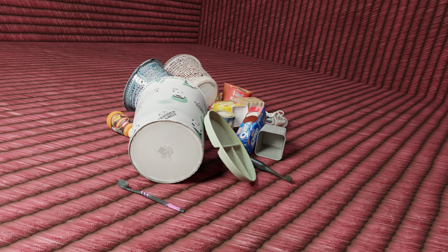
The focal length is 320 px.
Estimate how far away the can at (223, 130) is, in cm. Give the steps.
Opposite edges: (212, 111), (229, 144)
Actual size: about 12.8 cm
Size in pixels = sqrt((229 - 212)^2 + (144 - 111)^2) = 37 px
Distance = focal length * actual size / size in pixels = 320 * 12.8 / 37 = 110.7 cm
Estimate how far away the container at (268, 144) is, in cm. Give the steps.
Opposite edges: (275, 125), (268, 158)
Actual size: about 11.3 cm
Size in pixels = sqrt((275 - 268)^2 + (158 - 125)^2) = 34 px
Distance = focal length * actual size / size in pixels = 320 * 11.3 / 34 = 106.4 cm
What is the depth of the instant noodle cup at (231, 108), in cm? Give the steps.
Opposite edges: (214, 101), (241, 123)
Actual size: about 12.9 cm
Size in pixels = sqrt((241 - 214)^2 + (123 - 101)^2) = 35 px
Distance = focal length * actual size / size in pixels = 320 * 12.9 / 35 = 117.9 cm
